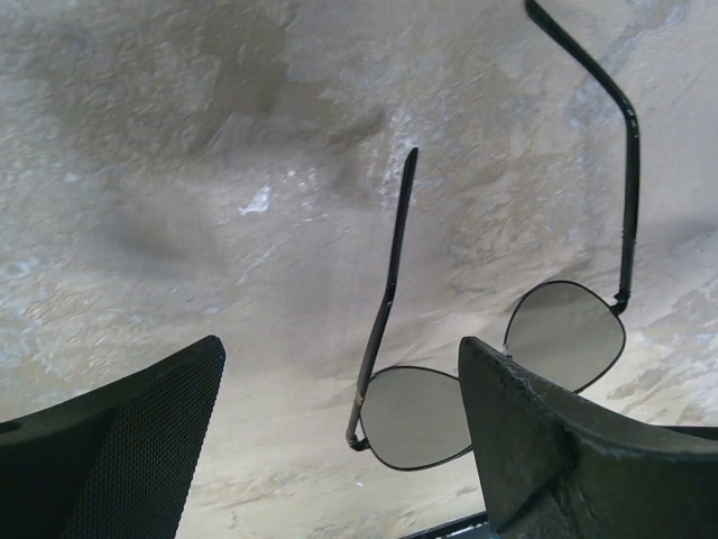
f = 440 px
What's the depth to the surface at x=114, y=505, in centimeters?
roughly 8.2 centimeters
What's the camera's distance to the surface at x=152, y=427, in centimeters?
roughly 9.6 centimeters
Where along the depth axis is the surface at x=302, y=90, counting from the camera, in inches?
roughly 5.2 inches
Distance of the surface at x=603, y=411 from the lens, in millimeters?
roughly 85 millimeters
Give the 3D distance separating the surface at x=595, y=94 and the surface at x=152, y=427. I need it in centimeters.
roughly 18.5 centimeters
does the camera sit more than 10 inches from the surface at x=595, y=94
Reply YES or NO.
NO
